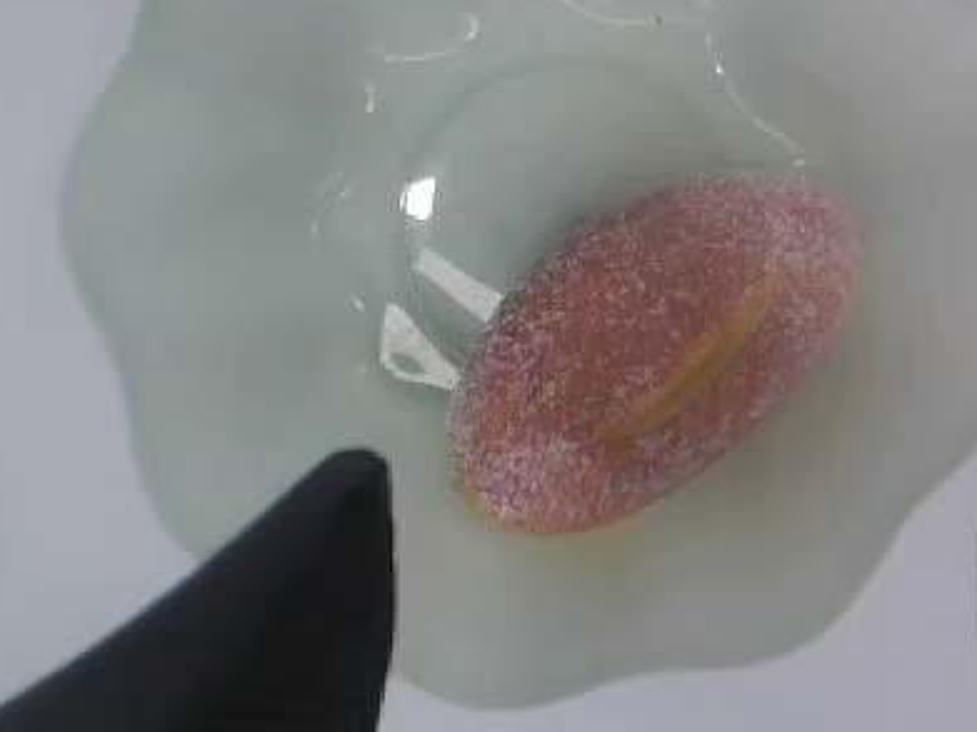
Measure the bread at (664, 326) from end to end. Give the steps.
True size ≈ 11.1 cm
Edge pixels: (481, 510), (807, 184)
Size in the image = sqrt((807 - 481)^2 + (510 - 184)^2) = 461 px
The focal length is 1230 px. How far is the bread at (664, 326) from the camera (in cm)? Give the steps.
Depth = focal length * true size / size in the image = 1230 * 11.1 / 461 = 29.6 cm
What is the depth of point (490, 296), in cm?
32.7
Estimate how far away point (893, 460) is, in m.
0.29
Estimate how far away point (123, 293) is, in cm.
27.1
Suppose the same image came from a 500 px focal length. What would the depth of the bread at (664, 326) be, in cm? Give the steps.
Depth = focal length * true size / size in the image = 500 * 11.1 / 461 = 12.0 cm
